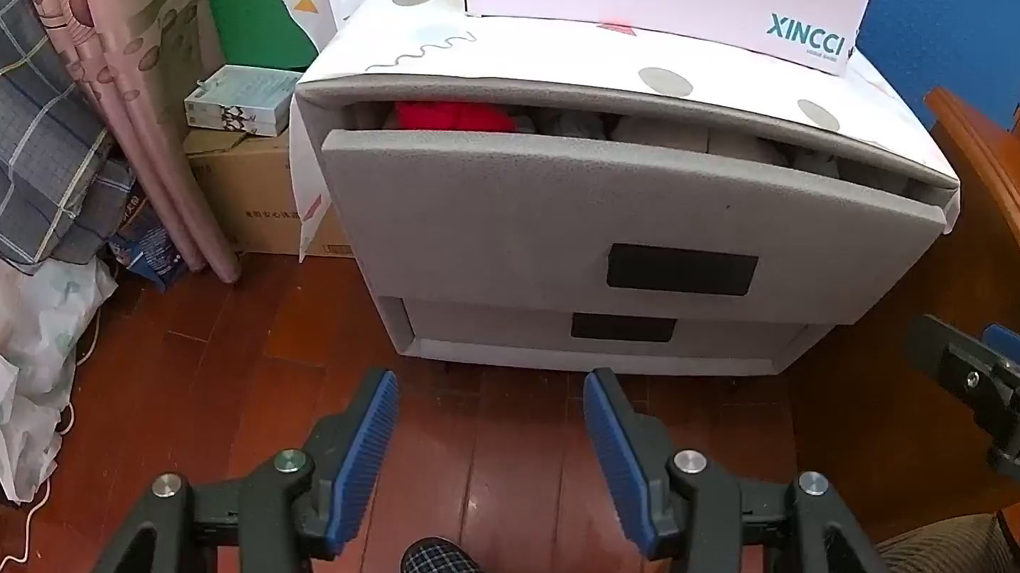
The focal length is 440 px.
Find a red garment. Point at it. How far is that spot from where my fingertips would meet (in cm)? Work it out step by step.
Where the fingertips would meet: at (488, 371), depth ≈ 13.1 cm
Red garment: at (414, 115), depth ≈ 23.8 cm
Forward = object depth - fingertip depth = 23.8 - 13.1 = 10.7 cm
Right of the fingertips ≈ -4.2 cm
Down from the fingertips ≈ -11.6 cm
Distance = sqrt(forward^2 + right^2 + down^2) = sqrt(10.7^2 + (-4.2)^2 + (-11.6)^2) = 16.3 cm
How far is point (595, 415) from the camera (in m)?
0.105
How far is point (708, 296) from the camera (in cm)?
29.1
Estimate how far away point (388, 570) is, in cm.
43.8
